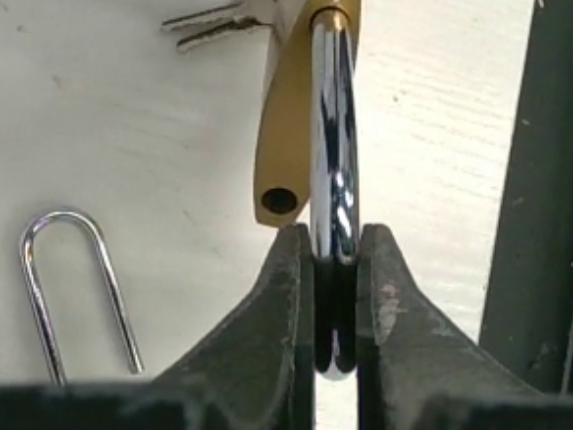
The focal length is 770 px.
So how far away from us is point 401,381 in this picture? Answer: About 7.8 cm.
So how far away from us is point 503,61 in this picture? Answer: About 25.7 cm.
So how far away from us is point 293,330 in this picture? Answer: About 9.6 cm.
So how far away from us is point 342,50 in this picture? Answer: About 14.2 cm.
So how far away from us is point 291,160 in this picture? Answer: About 17.3 cm.
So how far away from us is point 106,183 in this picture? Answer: About 23.2 cm.
